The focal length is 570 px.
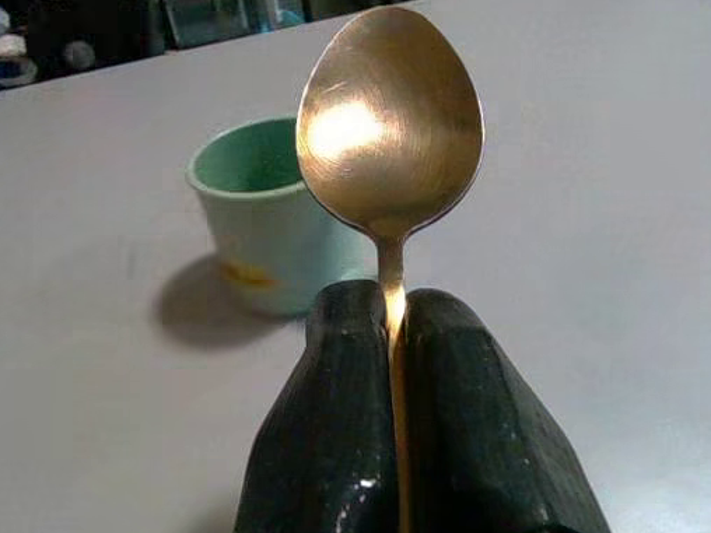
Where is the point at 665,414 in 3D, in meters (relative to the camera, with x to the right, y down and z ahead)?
(0.119, 0.057, 0.222)

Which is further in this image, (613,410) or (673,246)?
(673,246)

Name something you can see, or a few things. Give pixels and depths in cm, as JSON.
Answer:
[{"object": "gold spoon", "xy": [389, 132], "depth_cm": 12.6}, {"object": "mug", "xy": [263, 209], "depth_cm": 24.1}]

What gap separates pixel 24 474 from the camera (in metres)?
0.23

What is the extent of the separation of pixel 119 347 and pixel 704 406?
26.2cm

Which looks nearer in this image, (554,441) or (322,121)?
(554,441)

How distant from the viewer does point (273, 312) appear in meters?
0.29

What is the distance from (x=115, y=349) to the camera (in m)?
0.29

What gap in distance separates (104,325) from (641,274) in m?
0.28

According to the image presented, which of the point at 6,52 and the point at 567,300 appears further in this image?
the point at 6,52

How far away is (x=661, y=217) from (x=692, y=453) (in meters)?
0.15

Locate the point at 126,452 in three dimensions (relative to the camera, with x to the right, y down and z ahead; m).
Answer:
(-0.096, 0.078, 0.238)

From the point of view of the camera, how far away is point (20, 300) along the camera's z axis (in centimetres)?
32.4

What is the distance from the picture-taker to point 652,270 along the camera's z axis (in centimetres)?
28.5

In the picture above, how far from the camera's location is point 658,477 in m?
0.20

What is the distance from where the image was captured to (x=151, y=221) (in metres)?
0.37

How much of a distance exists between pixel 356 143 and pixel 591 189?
0.858ft

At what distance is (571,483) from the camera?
0.208 ft
